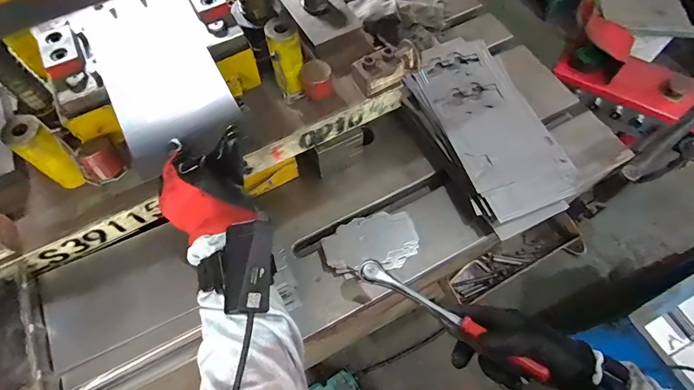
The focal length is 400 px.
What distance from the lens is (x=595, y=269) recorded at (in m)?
1.655

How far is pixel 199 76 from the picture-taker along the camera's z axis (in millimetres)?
463

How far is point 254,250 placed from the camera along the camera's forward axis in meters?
0.308

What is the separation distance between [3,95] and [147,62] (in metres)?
0.220

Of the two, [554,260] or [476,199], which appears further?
[554,260]

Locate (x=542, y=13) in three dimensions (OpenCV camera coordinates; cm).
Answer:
(113.0, -104.8, 231.3)

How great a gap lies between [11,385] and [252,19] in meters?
0.501

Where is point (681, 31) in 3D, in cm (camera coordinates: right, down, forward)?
(163.1, -79.7, 195.6)

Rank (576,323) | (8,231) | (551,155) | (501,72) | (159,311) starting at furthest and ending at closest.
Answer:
(576,323), (501,72), (551,155), (159,311), (8,231)

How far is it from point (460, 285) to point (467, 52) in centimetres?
45.8

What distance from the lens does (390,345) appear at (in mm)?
1375

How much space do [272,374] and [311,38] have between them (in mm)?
445

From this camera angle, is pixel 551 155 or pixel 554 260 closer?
pixel 551 155

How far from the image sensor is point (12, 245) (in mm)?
449

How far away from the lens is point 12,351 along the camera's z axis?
413mm

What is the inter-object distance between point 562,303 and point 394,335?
732mm

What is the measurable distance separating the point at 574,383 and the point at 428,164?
1.188 ft

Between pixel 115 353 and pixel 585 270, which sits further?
pixel 585 270

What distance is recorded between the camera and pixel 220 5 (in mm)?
502

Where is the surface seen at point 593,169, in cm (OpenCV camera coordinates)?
(40.1, -4.1, 65.2)

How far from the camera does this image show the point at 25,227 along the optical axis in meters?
0.474

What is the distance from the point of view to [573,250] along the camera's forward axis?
1.680 metres

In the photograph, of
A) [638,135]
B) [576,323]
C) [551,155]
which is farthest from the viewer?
[576,323]
